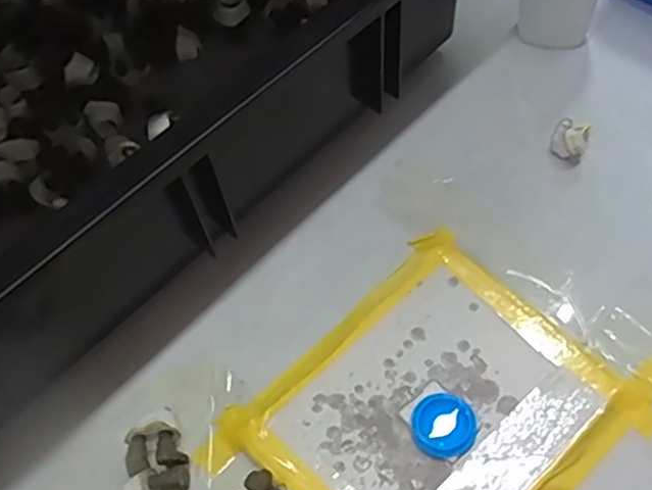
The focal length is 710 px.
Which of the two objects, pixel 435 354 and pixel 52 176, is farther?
pixel 52 176

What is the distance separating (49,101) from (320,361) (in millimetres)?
218

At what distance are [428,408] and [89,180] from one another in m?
0.213

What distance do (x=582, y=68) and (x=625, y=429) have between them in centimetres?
23.4

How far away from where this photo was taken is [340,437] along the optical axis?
1.075 ft

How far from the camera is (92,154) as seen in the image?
396mm

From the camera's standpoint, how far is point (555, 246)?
375 mm

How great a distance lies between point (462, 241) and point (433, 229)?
0.058 ft

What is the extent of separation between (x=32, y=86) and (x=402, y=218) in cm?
22.5

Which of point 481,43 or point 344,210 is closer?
point 344,210

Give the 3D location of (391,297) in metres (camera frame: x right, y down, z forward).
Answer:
(0.034, 0.027, 0.364)

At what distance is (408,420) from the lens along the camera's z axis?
327 millimetres

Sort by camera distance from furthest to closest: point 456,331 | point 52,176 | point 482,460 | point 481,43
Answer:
1. point 481,43
2. point 52,176
3. point 456,331
4. point 482,460

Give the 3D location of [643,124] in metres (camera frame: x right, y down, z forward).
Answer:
(0.189, -0.072, 0.413)

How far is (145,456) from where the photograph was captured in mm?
321

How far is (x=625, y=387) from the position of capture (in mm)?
327

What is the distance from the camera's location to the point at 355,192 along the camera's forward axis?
1.345 feet

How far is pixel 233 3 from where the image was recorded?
0.440 m

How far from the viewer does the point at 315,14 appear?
43.8 cm

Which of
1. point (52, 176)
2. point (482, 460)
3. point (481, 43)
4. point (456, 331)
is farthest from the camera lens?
point (481, 43)

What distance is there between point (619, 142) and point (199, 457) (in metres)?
0.291

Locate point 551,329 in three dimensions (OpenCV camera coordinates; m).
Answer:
(0.113, 0.042, 0.347)

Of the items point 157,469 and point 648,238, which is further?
point 648,238
